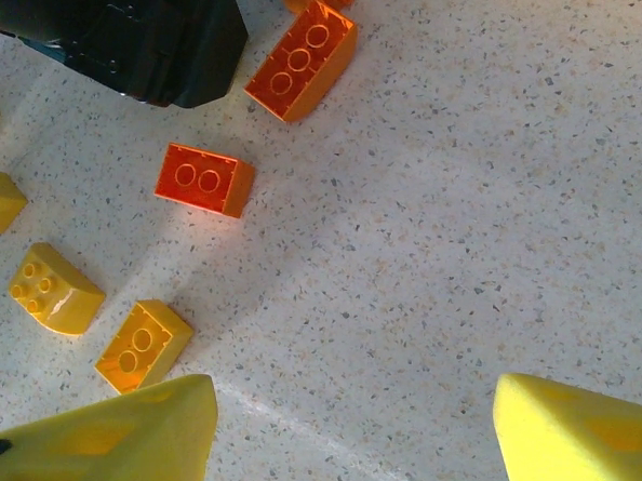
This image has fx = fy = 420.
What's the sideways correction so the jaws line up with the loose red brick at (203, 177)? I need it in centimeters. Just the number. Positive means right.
-8.3
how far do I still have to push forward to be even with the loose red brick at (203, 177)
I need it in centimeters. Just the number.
15.8
